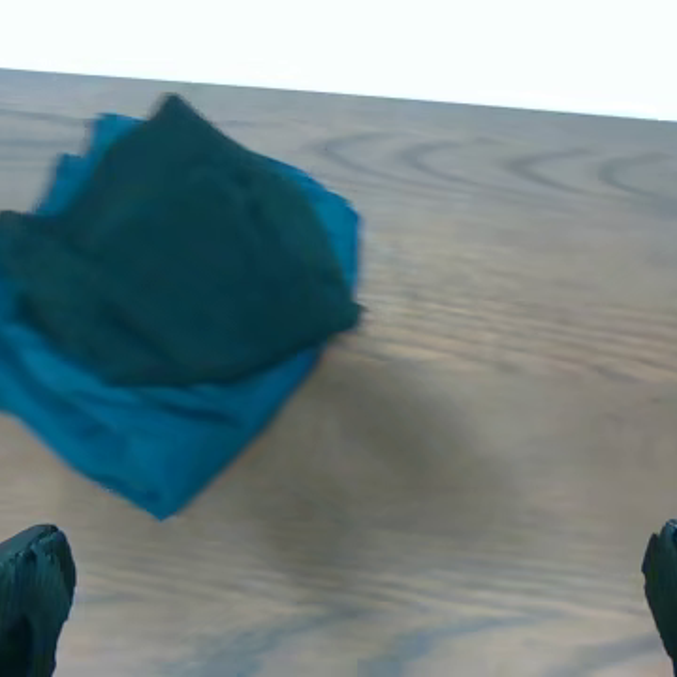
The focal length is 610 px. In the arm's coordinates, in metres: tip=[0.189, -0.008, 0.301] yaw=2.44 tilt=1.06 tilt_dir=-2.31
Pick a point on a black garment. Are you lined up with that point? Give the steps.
Black garment: pixel (179, 254)
Spot straight below the gripper: below the image
Error right in the image ≈ -0.108 m
Error up in the image ≈ 0.256 m
Image right, in the arm's axes = (cos(yaw), sin(yaw)) = (cos(2.44), sin(2.44)) = (-0.764, 0.645)
Image up, in the arm's axes = (-sin(yaw), cos(yaw)) = (-0.645, -0.764)
Move = error right × image right + error up × image up = -0.108 × (-0.764, 0.645) + 0.256 × (-0.645, -0.764) = (-0.083, -0.265) m
Goal = tip + move = (0.189, -0.008) + (-0.083, -0.265) = (0.106, -0.273) m
Length of the move = √((-0.083)² + (-0.265)²) = 0.278 m
Lined up (within 0.02 m)? 0.278 ≥ 0.02, so no
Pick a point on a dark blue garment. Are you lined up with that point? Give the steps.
Dark blue garment: pixel (123, 424)
Spot straight below the gripper: below the image
Error right in the image ≈ -0.126 m
Error up in the image ≈ 0.142 m
Image right, in the arm's axes = (cos(yaw), sin(yaw)) = (cos(2.44), sin(2.44)) = (-0.764, 0.645)
Image up, in the arm's axes = (-sin(yaw), cos(yaw)) = (-0.645, -0.764)
Move = error right × image right + error up × image up = -0.126 × (-0.764, 0.645) + 0.142 × (-0.645, -0.764) = (0.005, -0.190) m
Goal = tip + move = (0.189, -0.008) + (0.005, -0.190) = (0.194, -0.198) m
Length of the move = √(0.005² + (-0.190)²) = 0.190 m
Lined up (within 0.02 m)? 0.190 ≥ 0.02, so no
